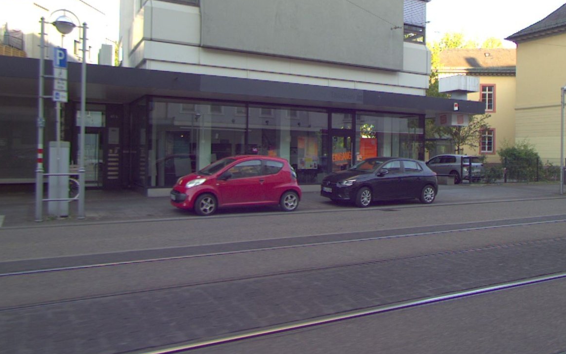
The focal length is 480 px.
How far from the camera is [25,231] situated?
30.7ft

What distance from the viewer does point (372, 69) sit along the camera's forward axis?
1966cm

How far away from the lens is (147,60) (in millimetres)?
15713

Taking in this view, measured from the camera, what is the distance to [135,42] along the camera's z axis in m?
16.4

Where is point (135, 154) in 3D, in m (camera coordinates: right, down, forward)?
(-5.69, -0.85, 19.17)

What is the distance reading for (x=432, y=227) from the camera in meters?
8.88

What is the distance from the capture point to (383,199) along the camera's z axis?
15.4 metres

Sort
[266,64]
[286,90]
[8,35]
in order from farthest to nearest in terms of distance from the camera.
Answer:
[8,35] → [266,64] → [286,90]

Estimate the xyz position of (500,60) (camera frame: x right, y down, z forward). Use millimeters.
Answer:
(20844, -10722, 44379)

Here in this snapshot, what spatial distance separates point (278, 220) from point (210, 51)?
26.4 feet

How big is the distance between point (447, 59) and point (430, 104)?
29363 mm

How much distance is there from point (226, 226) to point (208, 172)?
2.70m

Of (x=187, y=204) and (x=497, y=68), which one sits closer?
(x=187, y=204)

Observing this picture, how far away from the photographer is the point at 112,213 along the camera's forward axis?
11.9 meters

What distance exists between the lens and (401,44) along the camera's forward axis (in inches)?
797

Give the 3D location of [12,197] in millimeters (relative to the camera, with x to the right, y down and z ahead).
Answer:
(-7667, 552, 14344)

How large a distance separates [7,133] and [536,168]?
79.3 feet

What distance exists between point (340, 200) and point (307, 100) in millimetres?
4604

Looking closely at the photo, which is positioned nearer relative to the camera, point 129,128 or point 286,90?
point 286,90

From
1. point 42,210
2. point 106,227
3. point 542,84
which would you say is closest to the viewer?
point 106,227

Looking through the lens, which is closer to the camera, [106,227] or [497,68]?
[106,227]

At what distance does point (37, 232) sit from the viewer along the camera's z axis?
926 centimetres

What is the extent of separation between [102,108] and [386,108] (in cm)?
1140
